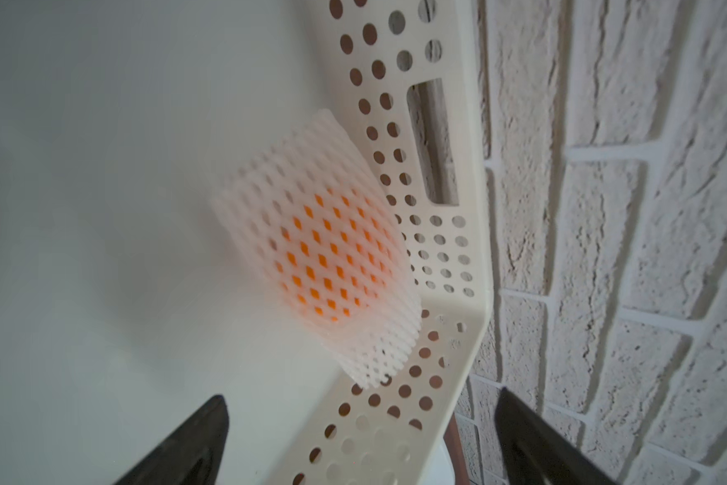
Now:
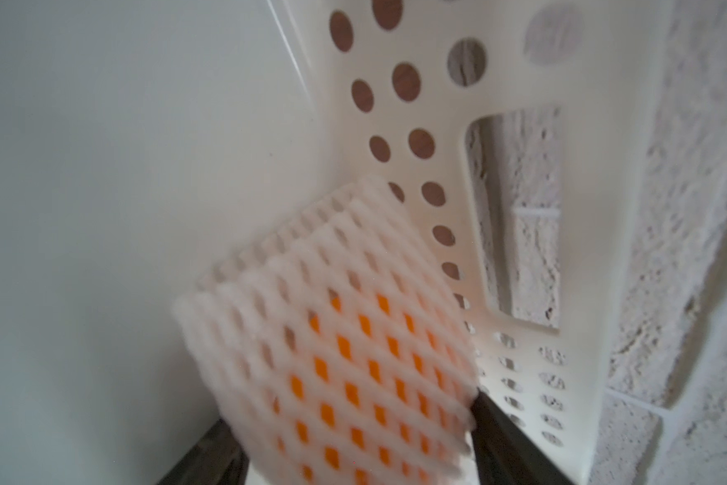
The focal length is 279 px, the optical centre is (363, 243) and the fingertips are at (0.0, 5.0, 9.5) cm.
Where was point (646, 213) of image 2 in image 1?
[515, 158]
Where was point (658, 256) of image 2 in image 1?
[525, 185]
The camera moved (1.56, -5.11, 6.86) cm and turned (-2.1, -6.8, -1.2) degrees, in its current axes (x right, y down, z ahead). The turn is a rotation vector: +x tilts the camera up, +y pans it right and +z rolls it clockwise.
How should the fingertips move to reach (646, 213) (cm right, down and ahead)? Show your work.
In image 1: (515, 158)
Lens distortion: small
Corrected for the turn = (515, 158) rotated by (2.1, 6.8, 1.2) degrees = (566, 143)
Disparity in x = 566 - 646 = -80 px
Pixels from centre = 566 - 363 = 203 px
Depth = (focal length * move right - pixels from centre * move ahead) / disparity = (279 * 1.56 - 203 * 6.86) / (-80) = (435.24 - 1392.58) / (-80) = -957.34 / (-80) = 12.0 cm
Right of the camera = (x - centre x) * depth / focal length = (646 - 363) * 12.0 / 279 = 12.2 cm
Down from the camera = (y - centre y) * depth / focal length = (213 - 243) * 12.0 / 279 = -1.3 cm
From the fingertips = (right, down, depth) - fingertips = (12.2, -1.3, 12.0) - (0.0, 5.0, 9.5) = (12.2, -6.3, 2.5) cm
If I closed now, would that point be between the fingertips? no
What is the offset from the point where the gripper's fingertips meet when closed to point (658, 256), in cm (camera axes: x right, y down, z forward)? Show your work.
In image 1: (525, 185)
Lens distortion: small, but non-square pixels can throw off triangulation
Depth by eye ≈ 12.4 cm
Right of the camera = (x - centre x) * depth / focal length = (658 - 363) * 12.4 / 279 = 13.1 cm
Down from the camera = (y - centre y) * depth / focal length = (256 - 243) * 12.4 / 279 = 0.6 cm
From the fingertips = (right, down, depth) - fingertips = (13.1, 0.6, 12.4) - (0.0, 5.0, 9.5) = (13.1, -4.4, 2.9) cm
If I closed now, would that point be between the fingertips? no
